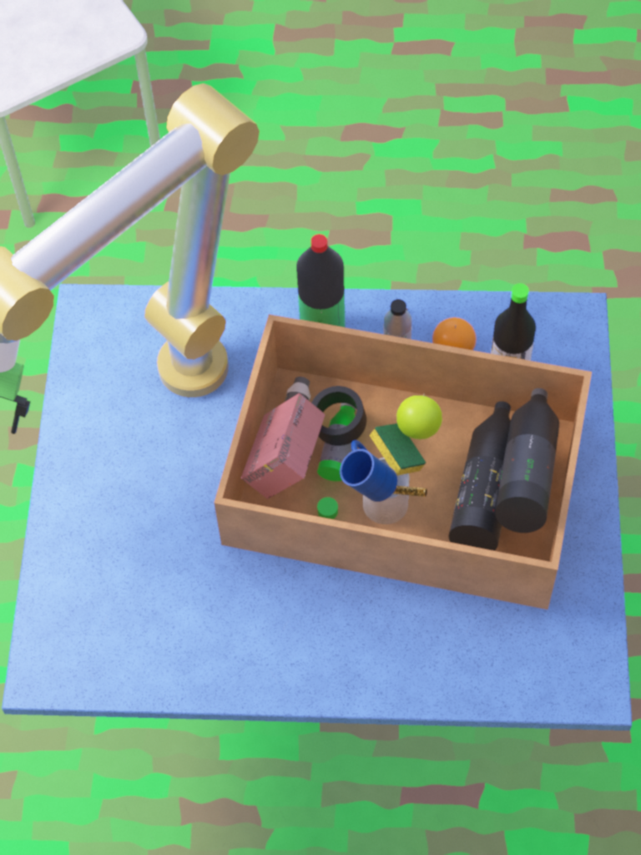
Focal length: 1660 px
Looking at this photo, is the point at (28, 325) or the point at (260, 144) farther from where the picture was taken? The point at (260, 144).
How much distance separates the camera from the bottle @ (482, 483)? 2.91 meters.
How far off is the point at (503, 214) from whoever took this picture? 4.25 meters.
